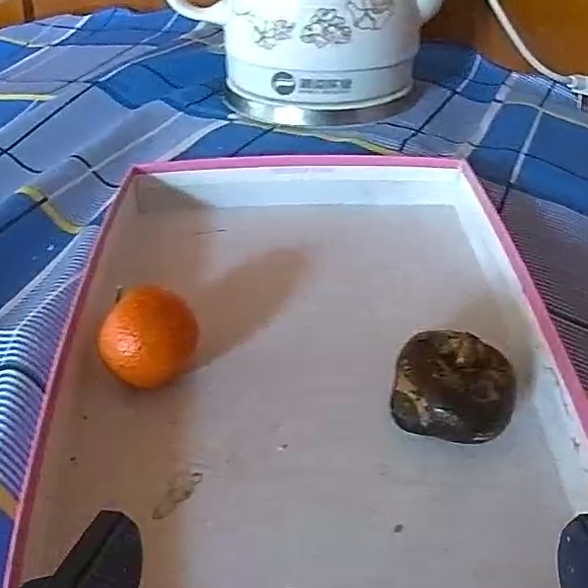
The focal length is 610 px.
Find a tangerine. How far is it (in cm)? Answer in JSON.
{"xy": [147, 336], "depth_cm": 21.4}
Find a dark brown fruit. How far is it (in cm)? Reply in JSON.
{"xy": [454, 386], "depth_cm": 21.4}
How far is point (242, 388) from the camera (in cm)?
23.9
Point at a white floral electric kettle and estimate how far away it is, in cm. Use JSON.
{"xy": [323, 7], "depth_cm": 35.9}
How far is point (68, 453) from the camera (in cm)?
20.3
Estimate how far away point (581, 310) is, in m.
0.29
